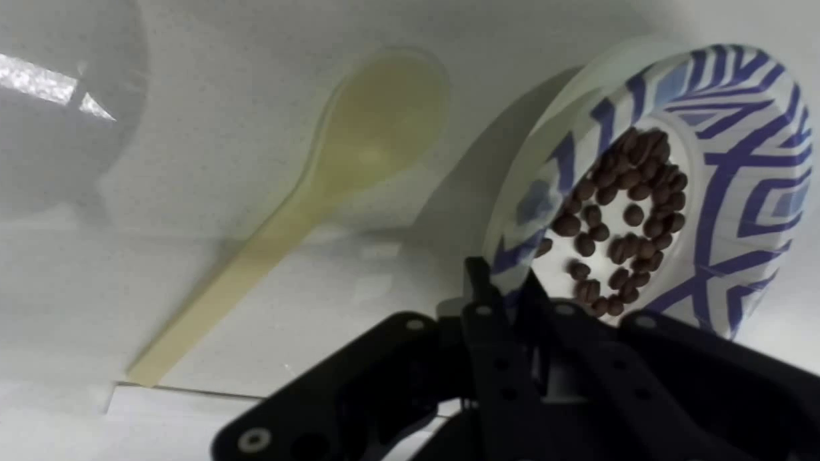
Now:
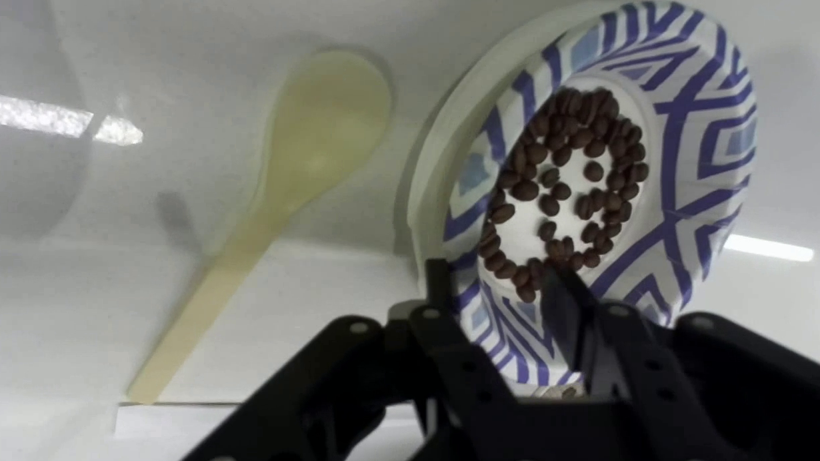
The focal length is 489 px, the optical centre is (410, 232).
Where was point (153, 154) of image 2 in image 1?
[201, 129]
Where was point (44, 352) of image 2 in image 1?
[49, 320]
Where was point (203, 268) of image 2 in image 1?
[231, 251]
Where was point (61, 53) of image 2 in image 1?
[132, 7]
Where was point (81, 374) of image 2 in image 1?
[83, 347]
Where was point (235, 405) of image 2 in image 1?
[235, 398]
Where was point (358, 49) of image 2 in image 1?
[424, 52]
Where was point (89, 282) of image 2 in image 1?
[112, 250]
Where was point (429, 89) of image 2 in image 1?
[482, 102]
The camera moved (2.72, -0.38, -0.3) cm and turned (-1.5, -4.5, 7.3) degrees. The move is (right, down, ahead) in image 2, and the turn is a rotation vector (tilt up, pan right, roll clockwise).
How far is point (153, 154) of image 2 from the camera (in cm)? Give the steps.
Match in image 1: (201, 129)
Lens distortion: small
With the camera's turn undone = (201, 129) rotated by (1.5, 4.5, -7.3) degrees = (232, 143)
Shift in x = 232 - 153 = 79 px
Pixels from centre = 232 - 410 = -178 px
Depth = (focal length * move right - pixels from centre * move ahead) / shift = (489 * 2.72 - (-178) * (-0.3)) / 79 = (1330.08 - 53.4) / 79 = 1276.68 / 79 = 16.2 cm
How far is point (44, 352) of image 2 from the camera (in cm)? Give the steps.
Match in image 1: (49, 320)
Lens distortion: small
With the camera's turn undone = (49, 320) rotated by (1.5, 4.5, -7.3) degrees = (119, 343)
Shift in x = 119 - 44 = 75 px
Pixels from centre = 119 - 410 = -291 px
Depth = (focal length * move right - pixels from centre * move ahead) / shift = (489 * 2.72 - (-291) * (-0.3)) / 75 = (1330.08 - 87.3) / 75 = 1242.78 / 75 = 16.6 cm
